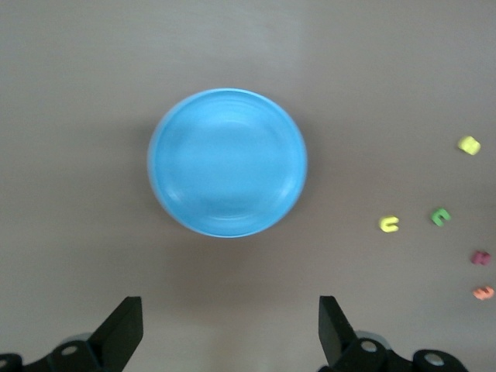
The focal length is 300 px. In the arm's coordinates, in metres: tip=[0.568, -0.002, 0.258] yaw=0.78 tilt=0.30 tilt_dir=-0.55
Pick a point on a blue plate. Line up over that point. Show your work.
Blue plate: at (228, 154)
Where the gripper would land: (227, 167)
Offset right in the image: about 0.001 m
Offset up in the image: about 0.017 m
Image right, in the arm's axes = (cos(yaw), sin(yaw)) = (cos(0.78), sin(0.78)) = (0.711, 0.703)
Image up, in the arm's axes = (-sin(yaw), cos(yaw)) = (-0.703, 0.711)
Move = offset right * image right + offset up * image up = 0.001 * (0.711, 0.703) + 0.017 * (-0.703, 0.711) = (-0.011, 0.013) m
Goal = tip + move = (0.568, -0.002) + (-0.011, 0.013) = (0.557, 0.011) m
Distance to move = sqrt((-0.011)^2 + 0.013^2) = 0.017 m
Lined up before the move (within 0.02 m)? 0.017 < 0.02, so yes
